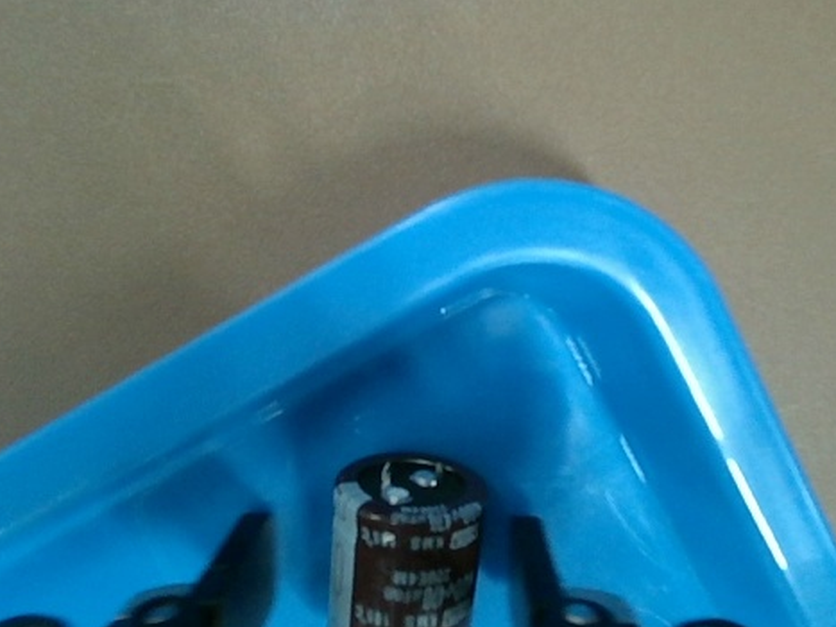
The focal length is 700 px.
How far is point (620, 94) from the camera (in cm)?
13.9
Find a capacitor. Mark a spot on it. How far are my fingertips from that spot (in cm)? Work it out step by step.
Where the fingertips would meet: pixel (391, 574), depth ~ 16.4 cm
Capacitor: pixel (405, 609), depth ~ 12.6 cm
Forward = object depth - fingertip depth = 12.6 - 16.4 = -3.8 cm
Right of the fingertips ~ 0.5 cm
Down from the fingertips ~ -0.8 cm
Straight-line distance = sqrt(forward**2 + right**2 + down**2) = sqrt((-3.8)**2 + 0.5**2 + (-0.8)**2) = 3.9 cm
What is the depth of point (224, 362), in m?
0.114
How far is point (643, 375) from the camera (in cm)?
12.9
